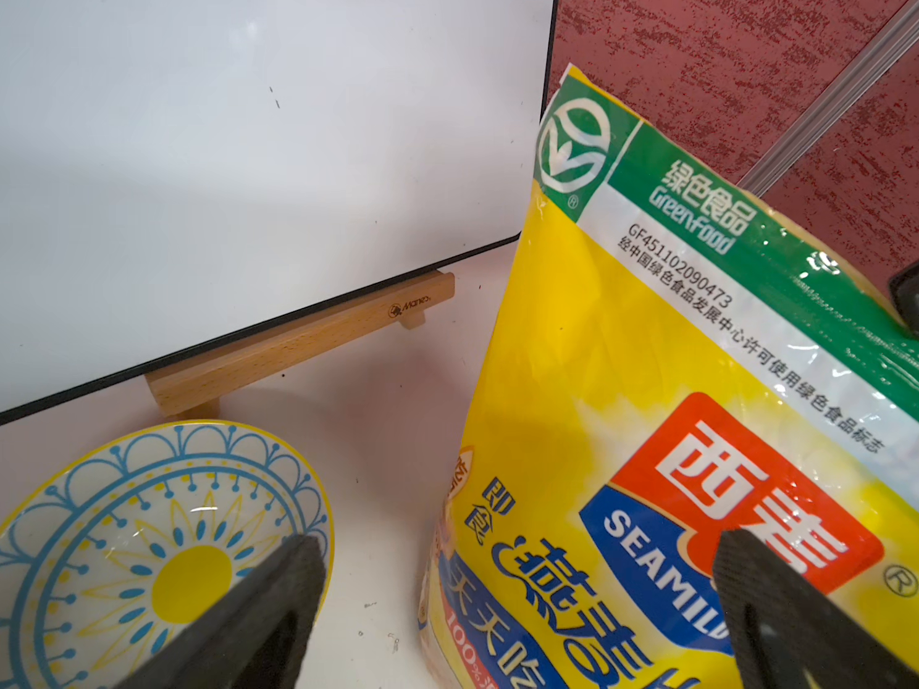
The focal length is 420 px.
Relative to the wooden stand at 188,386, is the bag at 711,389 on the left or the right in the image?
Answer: Right.
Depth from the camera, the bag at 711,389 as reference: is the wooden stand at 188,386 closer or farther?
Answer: Farther.
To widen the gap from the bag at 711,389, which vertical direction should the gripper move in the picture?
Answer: Down.
